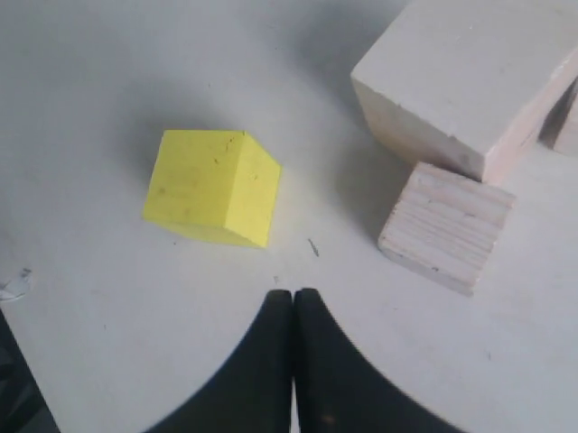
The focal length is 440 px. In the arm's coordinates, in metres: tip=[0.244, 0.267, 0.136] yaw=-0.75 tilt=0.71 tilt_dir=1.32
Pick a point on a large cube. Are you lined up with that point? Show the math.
Large cube: pixel (462, 78)
Where the gripper would land if lowered vertically: (386, 321)
Offset right in the image ≈ 0.051 m
Offset up in the image ≈ 0.111 m
Image right, in the arm's axes = (cos(yaw), sin(yaw)) = (cos(-0.75), sin(-0.75)) = (0.732, -0.682)
Image up, in the arm's axes = (-sin(yaw), cos(yaw)) = (0.682, 0.732)
Move = offset right · image right + offset up · image up = 0.051 · (0.732, -0.682) + 0.111 · (0.682, 0.732) = (0.113, 0.046) m
New position = tip + move = (0.244, 0.267) + (0.113, 0.046) = (0.357, 0.313) m
Distance to move = √(0.113² + 0.046²) = 0.122 m
Lined up (within 0.02 m)? 0.122 ≥ 0.02, so no
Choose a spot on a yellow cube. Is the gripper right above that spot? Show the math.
Yellow cube: pixel (215, 179)
Where the gripper would land if lowered vertically: (386, 321)
Offset right in the image ≈ -0.088 m
Offset up in the image ≈ 0.080 m
Image right, in the arm's axes = (cos(yaw), sin(yaw)) = (cos(-0.75), sin(-0.75)) = (0.732, -0.682)
Image up, in the arm's axes = (-sin(yaw), cos(yaw)) = (0.682, 0.732)
Move = offset right · image right + offset up · image up = -0.088 · (0.732, -0.682) + 0.080 · (0.682, 0.732) = (-0.010, 0.119) m
New position = tip + move = (0.244, 0.267) + (-0.010, 0.119) = (0.234, 0.386) m
Distance to move = √((-0.010)² + 0.119²) = 0.119 m
Lined up (within 0.02 m)? 0.119 ≥ 0.02, so no
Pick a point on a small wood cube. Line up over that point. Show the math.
Small wood cube: pixel (444, 225)
Where the gripper would land if lowered vertically: (386, 321)
Offset right in the image ≈ 0.038 m
Offset up in the image ≈ 0.047 m
Image right, in the arm's axes = (cos(yaw), sin(yaw)) = (cos(-0.75), sin(-0.75)) = (0.732, -0.682)
Image up, in the arm's axes = (-sin(yaw), cos(yaw)) = (0.682, 0.732)
Move = offset right · image right + offset up · image up = 0.038 · (0.732, -0.682) + 0.047 · (0.682, 0.732) = (0.060, 0.008) m
New position = tip + move = (0.244, 0.267) + (0.060, 0.008) = (0.304, 0.275) m
Distance to move = √(0.060² + 0.008²) = 0.061 m
Lined up before the move (within 0.02 m)? 0.061 ≥ 0.02, so no
